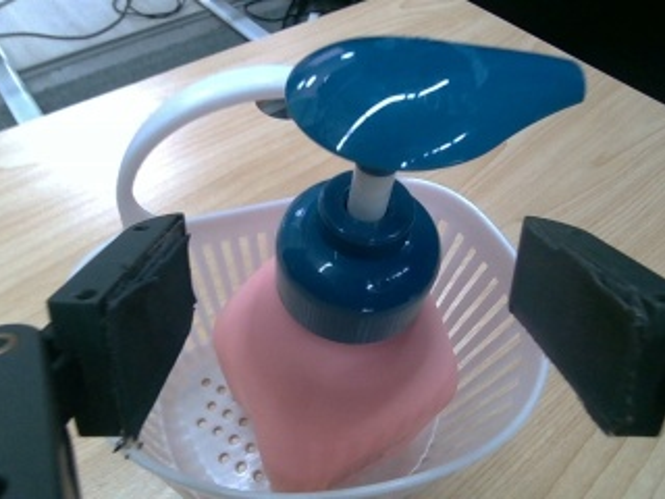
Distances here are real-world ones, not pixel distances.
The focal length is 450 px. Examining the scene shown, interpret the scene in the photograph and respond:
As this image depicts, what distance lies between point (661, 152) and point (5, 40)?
1.823m

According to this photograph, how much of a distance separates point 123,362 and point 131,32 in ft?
5.770

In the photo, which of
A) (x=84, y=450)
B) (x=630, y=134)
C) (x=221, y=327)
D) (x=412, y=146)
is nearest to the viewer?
(x=412, y=146)

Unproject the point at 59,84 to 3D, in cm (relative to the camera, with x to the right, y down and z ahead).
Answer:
(-82.2, -49.7, 133.2)

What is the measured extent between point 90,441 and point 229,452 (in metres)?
0.060

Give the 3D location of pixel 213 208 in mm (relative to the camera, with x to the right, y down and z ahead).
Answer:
(-73, -25, 274)

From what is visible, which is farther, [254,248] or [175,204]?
[175,204]

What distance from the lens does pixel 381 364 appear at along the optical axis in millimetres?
111

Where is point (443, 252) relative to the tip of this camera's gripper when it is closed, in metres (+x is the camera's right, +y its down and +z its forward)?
(0.035, -0.001, 0.064)

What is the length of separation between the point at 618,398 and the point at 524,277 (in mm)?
33

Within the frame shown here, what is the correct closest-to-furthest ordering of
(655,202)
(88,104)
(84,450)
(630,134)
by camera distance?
1. (84,450)
2. (655,202)
3. (88,104)
4. (630,134)

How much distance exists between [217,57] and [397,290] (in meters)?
0.342

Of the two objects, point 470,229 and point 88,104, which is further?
point 88,104

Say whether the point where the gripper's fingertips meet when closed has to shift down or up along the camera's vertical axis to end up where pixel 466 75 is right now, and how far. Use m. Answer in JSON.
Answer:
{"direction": "up", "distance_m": 0.028}

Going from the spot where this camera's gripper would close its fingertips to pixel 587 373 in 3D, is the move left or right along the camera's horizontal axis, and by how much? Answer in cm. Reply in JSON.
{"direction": "right", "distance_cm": 3.8}

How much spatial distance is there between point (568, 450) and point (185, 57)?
5.110 ft

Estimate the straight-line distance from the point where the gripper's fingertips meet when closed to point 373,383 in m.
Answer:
0.031

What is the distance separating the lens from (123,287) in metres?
0.074

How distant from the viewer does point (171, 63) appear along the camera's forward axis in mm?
1431

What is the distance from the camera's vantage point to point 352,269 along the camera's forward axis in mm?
94

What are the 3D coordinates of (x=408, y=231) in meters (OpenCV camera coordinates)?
(0.016, -0.004, 0.094)

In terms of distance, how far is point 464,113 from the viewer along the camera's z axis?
67 mm

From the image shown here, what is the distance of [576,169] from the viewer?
0.319 m

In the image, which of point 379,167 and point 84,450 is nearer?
point 379,167

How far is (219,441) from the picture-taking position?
0.194 meters

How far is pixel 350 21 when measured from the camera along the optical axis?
42.0cm

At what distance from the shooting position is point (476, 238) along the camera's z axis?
162 mm
